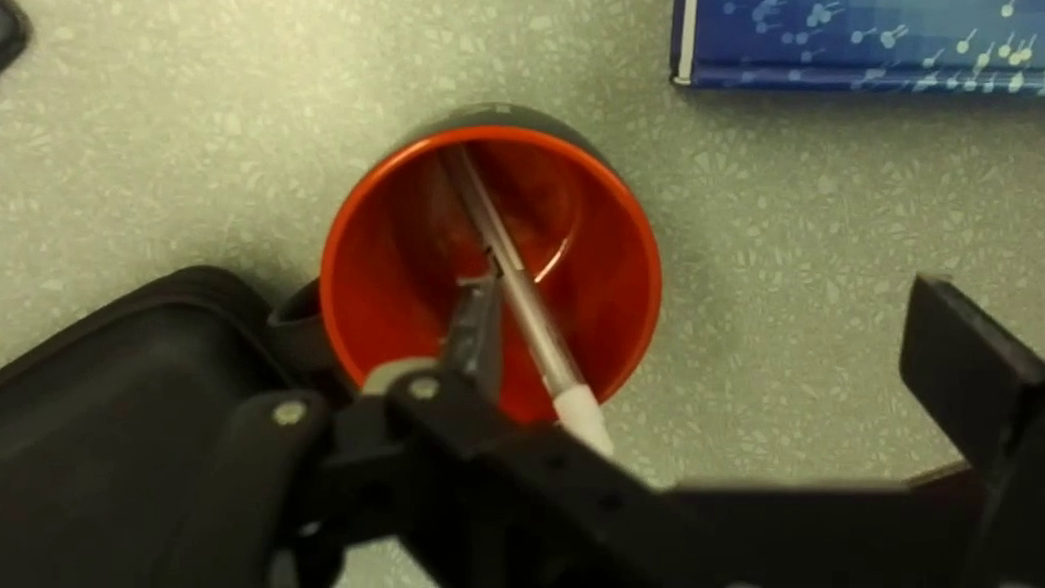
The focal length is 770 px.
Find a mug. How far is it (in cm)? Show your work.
Position in the image: (655, 274)
Edges: (323, 248), (660, 271)
Span in pixels = √((660 − 323)² + (271 − 248)²) = 338 px
True span ≈ 8.6 cm
Depth = focal length × true span ÷ span in pixels = 770 × 8.6 ÷ 338 = 19.6 cm
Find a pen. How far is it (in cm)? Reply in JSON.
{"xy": [536, 319], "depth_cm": 22.0}
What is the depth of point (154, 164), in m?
0.271
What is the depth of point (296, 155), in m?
0.273
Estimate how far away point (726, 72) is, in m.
0.234
